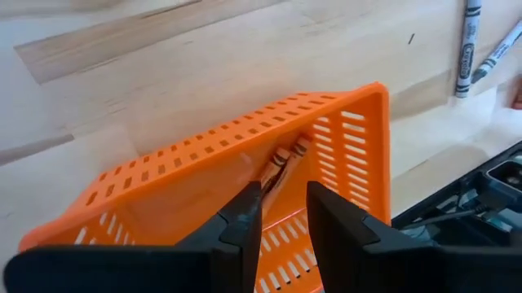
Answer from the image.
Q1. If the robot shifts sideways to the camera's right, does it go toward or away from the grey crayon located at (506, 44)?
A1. toward

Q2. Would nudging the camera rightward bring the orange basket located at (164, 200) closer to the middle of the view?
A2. no

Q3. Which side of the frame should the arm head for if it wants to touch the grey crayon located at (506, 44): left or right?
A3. right

